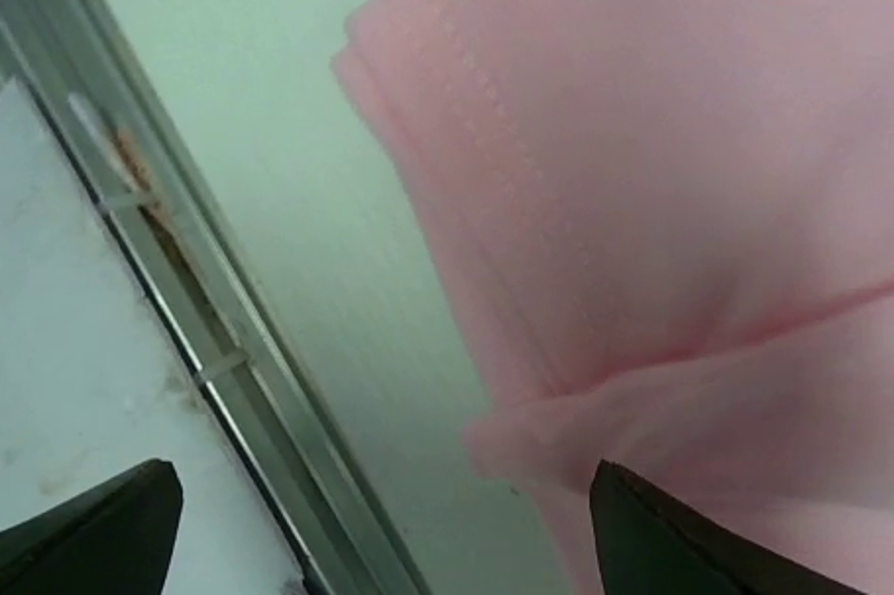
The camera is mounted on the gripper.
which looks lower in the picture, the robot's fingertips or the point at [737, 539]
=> the point at [737, 539]
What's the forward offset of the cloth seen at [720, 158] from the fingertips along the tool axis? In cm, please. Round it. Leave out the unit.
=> 4
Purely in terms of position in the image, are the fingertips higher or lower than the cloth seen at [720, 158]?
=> lower
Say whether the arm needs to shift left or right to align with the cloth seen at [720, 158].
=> right
